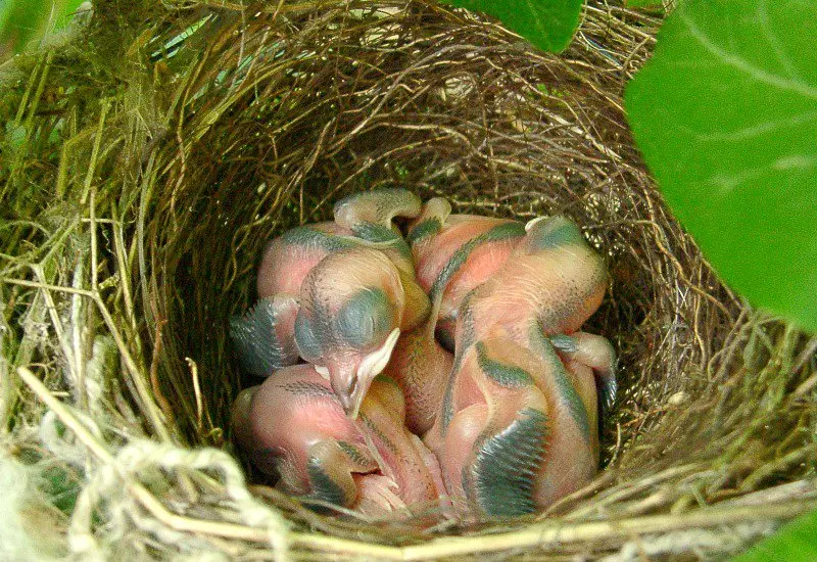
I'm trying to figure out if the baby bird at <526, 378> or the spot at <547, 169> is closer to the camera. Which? the baby bird at <526, 378>
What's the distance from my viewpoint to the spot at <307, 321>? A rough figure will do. 209mm
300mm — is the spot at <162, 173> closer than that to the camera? yes
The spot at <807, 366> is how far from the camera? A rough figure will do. 181mm
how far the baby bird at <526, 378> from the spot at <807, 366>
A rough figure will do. 49mm
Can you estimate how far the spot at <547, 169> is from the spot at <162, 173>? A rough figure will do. 86mm
